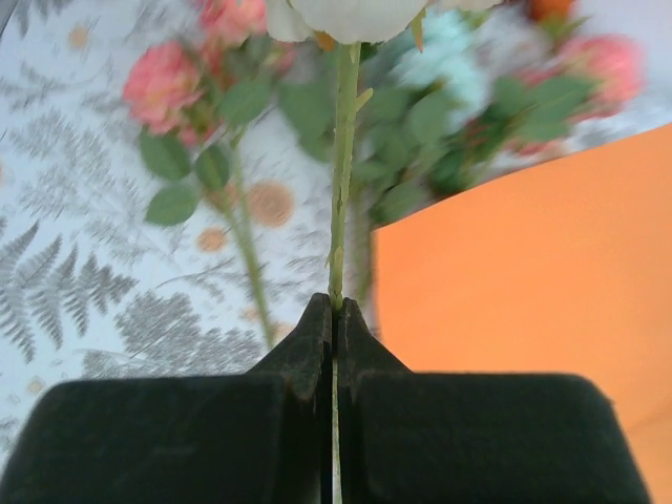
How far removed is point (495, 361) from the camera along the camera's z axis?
0.382 meters

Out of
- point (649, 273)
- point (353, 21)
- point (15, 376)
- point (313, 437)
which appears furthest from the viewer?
point (649, 273)

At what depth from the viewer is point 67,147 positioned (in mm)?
312

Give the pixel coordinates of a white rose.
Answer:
(352, 13)

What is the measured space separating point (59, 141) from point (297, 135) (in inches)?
7.25

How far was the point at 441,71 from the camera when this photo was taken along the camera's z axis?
0.331 metres

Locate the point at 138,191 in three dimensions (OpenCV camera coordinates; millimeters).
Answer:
(-152, -48, 321)

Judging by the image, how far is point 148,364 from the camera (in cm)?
31.3

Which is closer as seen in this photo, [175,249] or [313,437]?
[313,437]

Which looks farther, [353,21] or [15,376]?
[15,376]

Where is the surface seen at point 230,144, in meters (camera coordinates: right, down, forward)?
(-0.084, -0.090, 0.340)

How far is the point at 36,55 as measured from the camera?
31.1cm

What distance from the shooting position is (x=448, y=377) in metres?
0.034

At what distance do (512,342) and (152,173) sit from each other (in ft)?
1.156

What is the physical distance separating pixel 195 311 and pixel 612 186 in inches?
17.13

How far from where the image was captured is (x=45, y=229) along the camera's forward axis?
0.996 feet

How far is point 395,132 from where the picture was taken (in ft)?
1.116

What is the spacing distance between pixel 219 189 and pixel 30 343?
178 mm
